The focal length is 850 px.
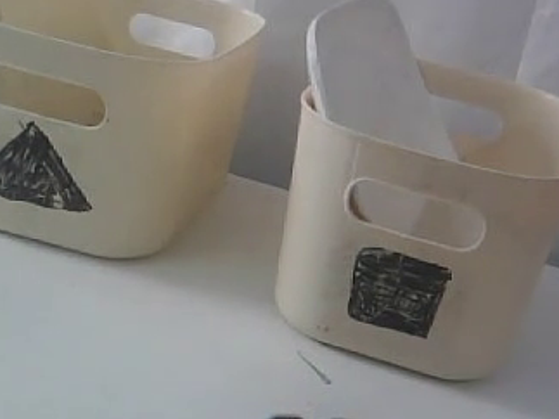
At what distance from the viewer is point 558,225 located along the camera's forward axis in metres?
0.488

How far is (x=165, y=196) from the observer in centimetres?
59.5

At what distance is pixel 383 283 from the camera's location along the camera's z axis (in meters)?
0.506

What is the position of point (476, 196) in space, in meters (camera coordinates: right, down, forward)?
(0.108, -0.007, 0.464)

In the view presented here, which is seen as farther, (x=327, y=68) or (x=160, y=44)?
(x=160, y=44)

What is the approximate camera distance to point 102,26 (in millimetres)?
770

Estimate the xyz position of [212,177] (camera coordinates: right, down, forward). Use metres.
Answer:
(-0.055, -0.026, 0.700)

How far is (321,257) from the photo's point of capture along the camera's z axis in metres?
0.515

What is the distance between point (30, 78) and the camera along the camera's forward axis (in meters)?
0.560

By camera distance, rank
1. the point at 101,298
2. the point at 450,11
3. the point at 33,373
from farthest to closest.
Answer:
the point at 450,11 → the point at 101,298 → the point at 33,373

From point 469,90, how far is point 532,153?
0.074m

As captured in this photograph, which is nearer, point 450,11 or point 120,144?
point 120,144

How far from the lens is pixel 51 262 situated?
0.586 m

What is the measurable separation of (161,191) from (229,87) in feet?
0.336

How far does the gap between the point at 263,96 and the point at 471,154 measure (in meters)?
0.213

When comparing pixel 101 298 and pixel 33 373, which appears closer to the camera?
pixel 33 373

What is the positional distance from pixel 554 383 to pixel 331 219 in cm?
19.3

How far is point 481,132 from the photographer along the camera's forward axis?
0.723 meters

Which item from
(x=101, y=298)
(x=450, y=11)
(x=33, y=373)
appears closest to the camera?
(x=33, y=373)

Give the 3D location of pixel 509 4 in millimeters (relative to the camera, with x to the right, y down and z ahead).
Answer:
(195, -173, 725)

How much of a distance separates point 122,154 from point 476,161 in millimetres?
310

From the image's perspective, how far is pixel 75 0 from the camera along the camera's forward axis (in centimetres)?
73.5

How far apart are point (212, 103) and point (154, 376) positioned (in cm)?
21.1
